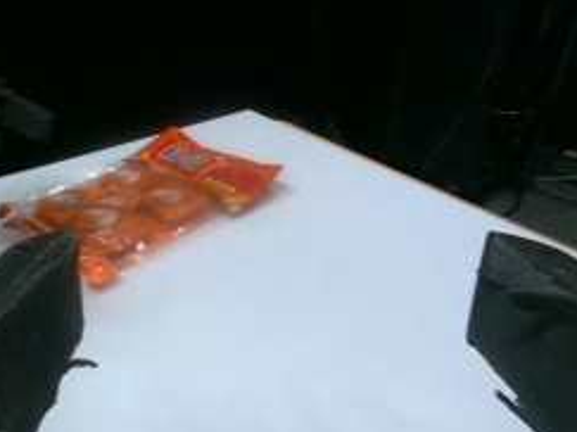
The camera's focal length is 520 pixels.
**Question:** Taking depth into account, what's the distance between the spot at column 103, row 200 and the spot at column 530, row 333?
A) 0.873 meters B) 0.465 meters
**Answer:** B) 0.465 meters

**Question:** Taking depth into account, what's the distance between the spot at column 146, row 278 and the spot at column 8, row 399?
A) 0.625 meters B) 0.371 meters C) 0.220 meters
**Answer:** B) 0.371 meters

**Question:** Taking depth into account, what's the distance between the spot at column 362, row 269 and the spot at column 252, row 309?
A) 0.109 meters B) 0.157 meters
**Answer:** A) 0.109 meters

